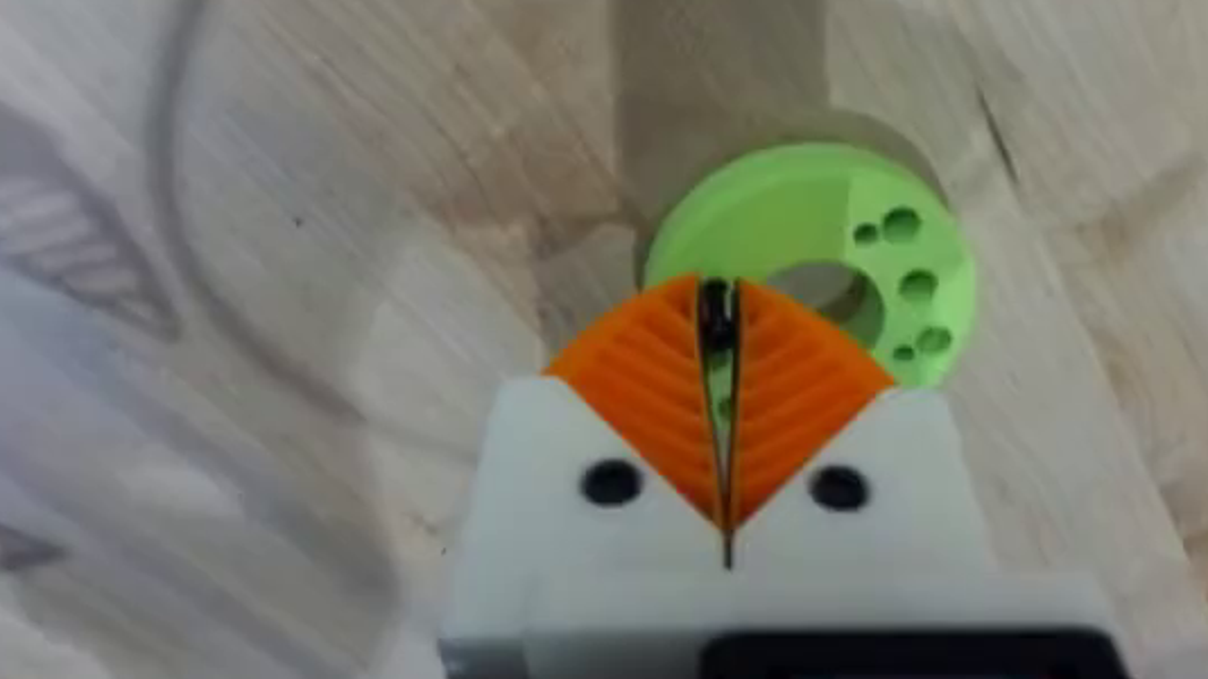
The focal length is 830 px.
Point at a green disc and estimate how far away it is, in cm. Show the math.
Pixel: (813, 252)
Opposite edges: (688, 192), (974, 299)
Span in the image = √((974 − 688)² + (299 − 192)²) = 305 px
Physical span ≈ 8.0 cm
Depth = focal length × physical span ÷ span in the image = 830 × 8.0 ÷ 305 = 21.8 cm
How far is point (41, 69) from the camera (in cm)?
19.0
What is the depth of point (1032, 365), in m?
0.256
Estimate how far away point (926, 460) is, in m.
0.144
